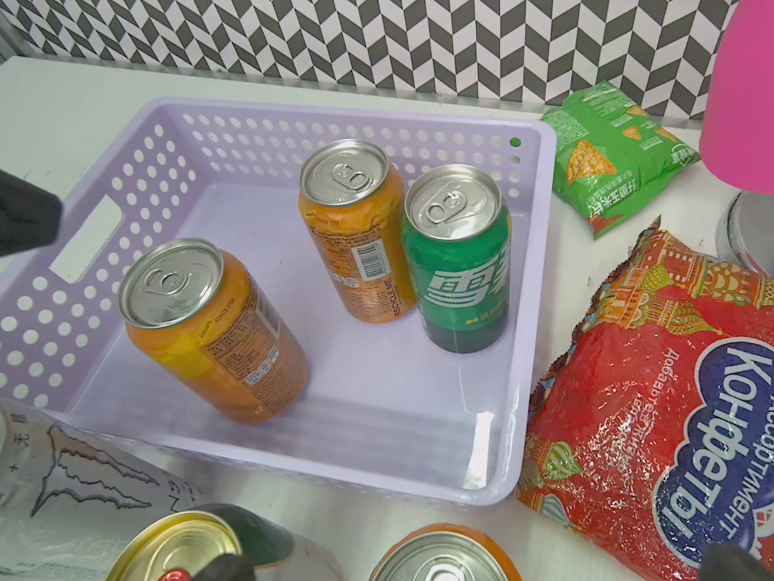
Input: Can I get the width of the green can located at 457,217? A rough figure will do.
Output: About 6 cm.
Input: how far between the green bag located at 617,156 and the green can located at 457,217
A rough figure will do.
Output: About 21 cm.
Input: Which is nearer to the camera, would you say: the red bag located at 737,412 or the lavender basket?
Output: The red bag.
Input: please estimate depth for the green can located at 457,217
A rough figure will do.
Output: About 25 cm.
